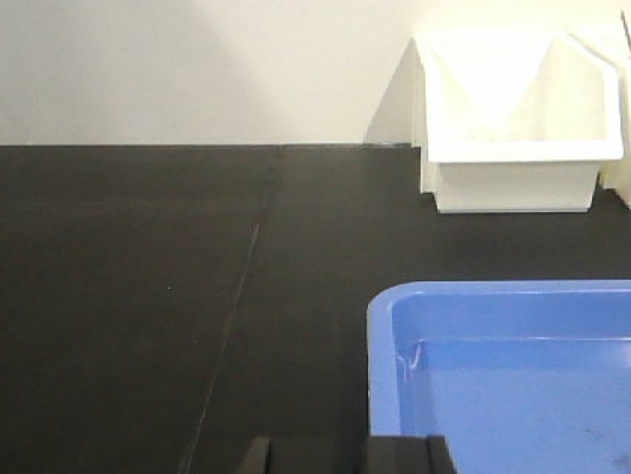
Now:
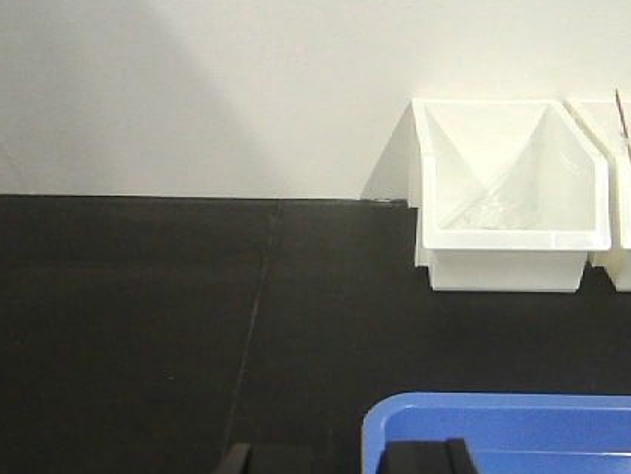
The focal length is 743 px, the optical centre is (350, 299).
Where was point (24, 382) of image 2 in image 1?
[17, 294]
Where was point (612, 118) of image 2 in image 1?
[620, 44]
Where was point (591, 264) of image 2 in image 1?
[602, 184]
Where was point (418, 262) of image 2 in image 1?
[423, 189]
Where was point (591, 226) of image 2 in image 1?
[601, 135]
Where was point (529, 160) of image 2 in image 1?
[535, 93]
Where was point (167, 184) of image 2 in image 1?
[166, 130]
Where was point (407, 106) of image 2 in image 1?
[409, 42]
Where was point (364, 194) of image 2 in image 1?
[366, 139]
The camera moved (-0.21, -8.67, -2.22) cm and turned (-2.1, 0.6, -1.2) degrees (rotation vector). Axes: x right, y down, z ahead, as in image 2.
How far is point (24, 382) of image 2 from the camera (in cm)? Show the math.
In image 1: (17, 294)
Lens distortion: small
With the camera's turn undone = (17, 294) rotated by (2.1, -0.6, 1.2) degrees = (8, 260)
Disparity in y = 260 - 382 = -122 px
Pixels from centre = 260 - 299 = -39 px
Depth = (focal length × move down - pixels from centre × move ahead) / disparity = (743 × (-8.67) - (-39) × (-2.22)) / (-122) = (-6441.81 - 86.58) / (-122) = -6528.39 / (-122) = 53.5 cm
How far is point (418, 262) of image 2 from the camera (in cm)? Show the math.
In image 1: (423, 189)
Lens distortion: small
With the camera's turn undone = (423, 189) rotated by (2.1, -0.6, 1.2) degrees = (418, 163)
Disparity in y = 163 - 262 = -99 px
Pixels from centre = 163 - 299 = -136 px
Depth = (focal length × move down - pixels from centre × move ahead) / disparity = (743 × (-8.67) - (-136) × (-2.22)) / (-99) = (-6441.81 - 301.92) / (-99) = -6743.73 / (-99) = 68.1 cm
